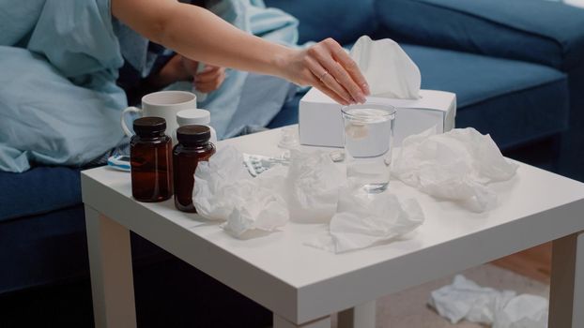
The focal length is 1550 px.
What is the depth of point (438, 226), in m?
2.03
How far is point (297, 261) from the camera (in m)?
1.92
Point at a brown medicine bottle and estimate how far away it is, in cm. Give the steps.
Position in the image: (189, 161)
Endpoints: (180, 210), (196, 126)
Size in the image = √((196 − 180)² + (210 − 126)²) = 86 px
Physical size ≈ 11.5 cm
Distance = focal length × physical size / size in the image = 1550 × 11.5 / 86 = 207.3 cm
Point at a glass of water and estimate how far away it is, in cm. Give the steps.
Position in the image: (369, 144)
Endpoints: (368, 103), (369, 192)
Size in the image = √((369 − 368)² + (192 − 103)²) = 89 px
Physical size ≈ 12.1 cm
Distance = focal length × physical size / size in the image = 1550 × 12.1 / 89 = 210.7 cm
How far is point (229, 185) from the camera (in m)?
2.03
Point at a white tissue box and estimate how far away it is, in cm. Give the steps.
Position in the image: (406, 116)
Endpoints: (299, 122), (454, 111)
Size in the image = √((454 − 299)² + (122 − 111)²) = 155 px
Physical size ≈ 23.4 cm
Distance = focal length × physical size / size in the image = 1550 × 23.4 / 155 = 234.0 cm
